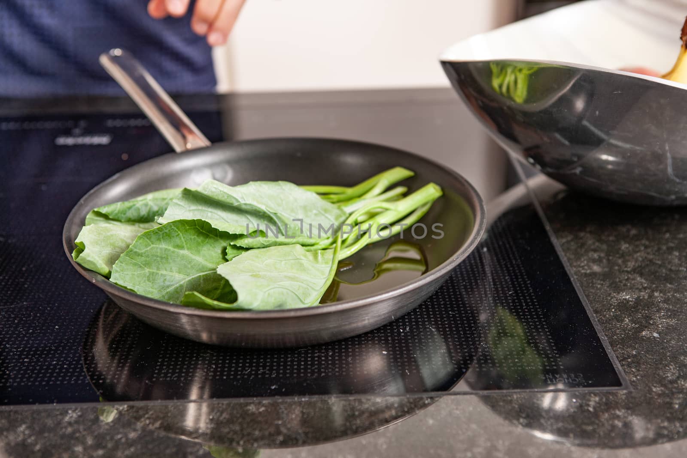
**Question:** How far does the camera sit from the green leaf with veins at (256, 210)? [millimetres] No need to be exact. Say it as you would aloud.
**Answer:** Six hundred ninety-eight millimetres.

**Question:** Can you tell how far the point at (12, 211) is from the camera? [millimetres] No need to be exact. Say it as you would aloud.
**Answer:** Eight hundred thirty-three millimetres.

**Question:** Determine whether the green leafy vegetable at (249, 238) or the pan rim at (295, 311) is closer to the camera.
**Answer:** The pan rim.

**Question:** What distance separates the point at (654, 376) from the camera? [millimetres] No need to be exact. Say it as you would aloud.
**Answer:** Six hundred seven millimetres.

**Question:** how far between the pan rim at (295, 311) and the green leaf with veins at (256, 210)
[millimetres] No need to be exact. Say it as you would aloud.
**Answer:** One hundred forty-three millimetres.

